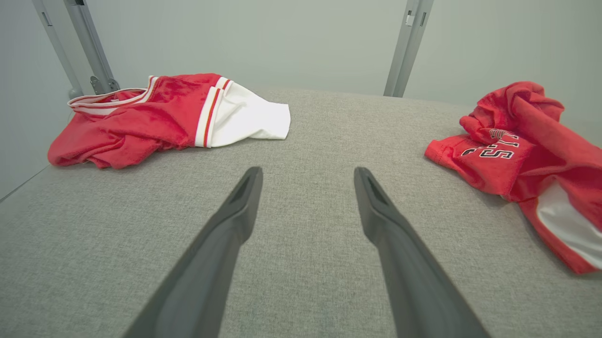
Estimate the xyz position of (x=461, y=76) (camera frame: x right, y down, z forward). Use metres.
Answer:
(0.476, -0.255, 0.666)

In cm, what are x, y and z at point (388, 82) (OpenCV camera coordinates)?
(26.2, -23.8, 68.5)

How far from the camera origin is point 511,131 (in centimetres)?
24.0

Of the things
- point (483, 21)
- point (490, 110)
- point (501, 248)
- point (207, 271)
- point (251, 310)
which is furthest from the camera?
point (483, 21)

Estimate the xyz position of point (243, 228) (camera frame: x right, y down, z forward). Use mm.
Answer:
(-21, 25, 84)

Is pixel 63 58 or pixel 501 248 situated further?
pixel 63 58

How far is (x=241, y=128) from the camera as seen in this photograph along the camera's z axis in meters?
0.274

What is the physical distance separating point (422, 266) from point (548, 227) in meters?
0.223

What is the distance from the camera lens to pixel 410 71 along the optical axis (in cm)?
66.7

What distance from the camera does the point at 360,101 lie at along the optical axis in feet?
1.265

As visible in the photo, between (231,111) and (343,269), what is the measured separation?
0.728 ft

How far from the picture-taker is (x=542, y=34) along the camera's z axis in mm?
581

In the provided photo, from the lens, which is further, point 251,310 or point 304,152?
point 304,152

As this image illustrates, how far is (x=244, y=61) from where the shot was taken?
26.18 inches

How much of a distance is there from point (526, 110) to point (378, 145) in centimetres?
14.7

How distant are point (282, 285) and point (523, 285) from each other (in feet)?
0.577

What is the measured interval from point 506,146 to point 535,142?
0.102ft

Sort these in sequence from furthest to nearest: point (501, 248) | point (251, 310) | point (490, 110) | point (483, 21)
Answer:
point (483, 21) → point (490, 110) → point (501, 248) → point (251, 310)

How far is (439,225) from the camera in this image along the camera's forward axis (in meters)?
0.195

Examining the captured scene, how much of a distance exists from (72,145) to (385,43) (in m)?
0.686

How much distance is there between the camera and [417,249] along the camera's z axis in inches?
2.71

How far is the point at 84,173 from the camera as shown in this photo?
0.220 meters

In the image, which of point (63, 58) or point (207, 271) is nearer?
point (207, 271)
